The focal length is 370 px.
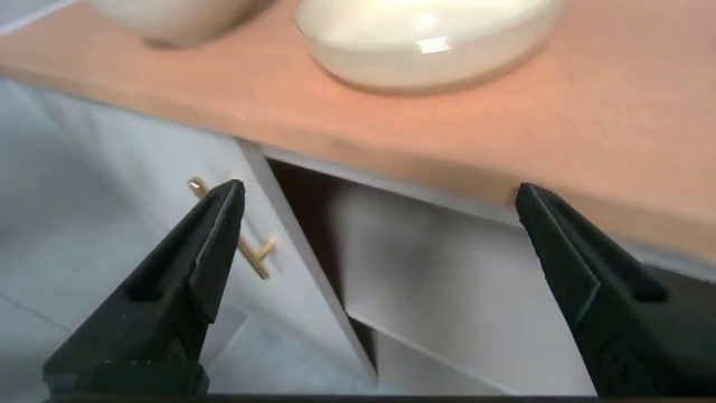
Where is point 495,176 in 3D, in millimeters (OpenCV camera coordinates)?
(70, -12, 184)

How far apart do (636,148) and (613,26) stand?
107 mm

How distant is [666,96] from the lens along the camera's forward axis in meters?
0.18

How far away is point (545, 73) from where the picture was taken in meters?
0.22

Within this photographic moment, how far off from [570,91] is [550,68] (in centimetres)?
2.3

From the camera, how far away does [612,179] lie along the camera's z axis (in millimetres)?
164

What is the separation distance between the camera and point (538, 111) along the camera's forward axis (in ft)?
0.65

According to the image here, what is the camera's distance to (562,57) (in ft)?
0.72

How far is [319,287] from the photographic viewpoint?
1.573 feet

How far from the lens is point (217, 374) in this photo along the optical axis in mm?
977

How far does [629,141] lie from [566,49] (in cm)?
8.2

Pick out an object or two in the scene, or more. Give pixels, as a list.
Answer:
- dish (424, 34)

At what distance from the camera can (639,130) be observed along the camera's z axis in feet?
0.58

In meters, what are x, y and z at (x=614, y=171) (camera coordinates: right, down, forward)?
(0.118, -0.013, 0.166)

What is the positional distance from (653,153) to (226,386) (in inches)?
41.55
